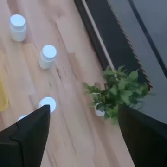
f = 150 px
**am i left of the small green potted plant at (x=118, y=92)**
Yes

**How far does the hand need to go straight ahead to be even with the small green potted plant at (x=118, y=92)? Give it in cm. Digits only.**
20.5

